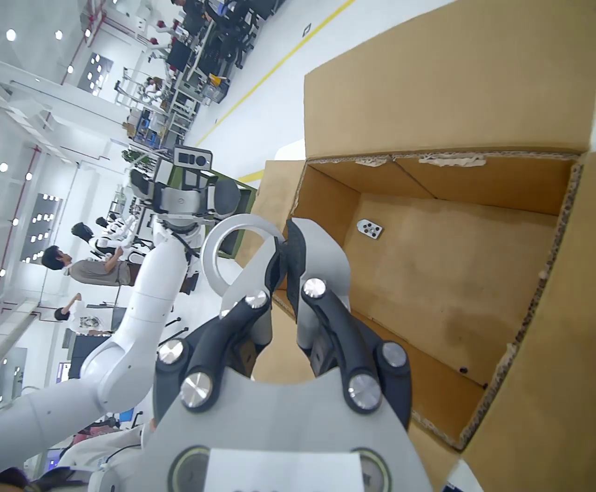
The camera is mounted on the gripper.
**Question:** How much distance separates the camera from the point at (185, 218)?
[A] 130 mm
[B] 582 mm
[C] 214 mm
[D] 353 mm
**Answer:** [D]

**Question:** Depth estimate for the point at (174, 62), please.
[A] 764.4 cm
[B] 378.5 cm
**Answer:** [B]

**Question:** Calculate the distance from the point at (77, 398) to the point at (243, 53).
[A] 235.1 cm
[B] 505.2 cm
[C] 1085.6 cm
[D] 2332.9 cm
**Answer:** [B]

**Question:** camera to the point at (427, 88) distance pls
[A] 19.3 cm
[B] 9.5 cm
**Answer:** [A]

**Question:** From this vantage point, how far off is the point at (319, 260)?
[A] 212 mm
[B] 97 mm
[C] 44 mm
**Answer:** [B]

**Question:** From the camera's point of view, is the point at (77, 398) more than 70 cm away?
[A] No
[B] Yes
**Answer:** [A]

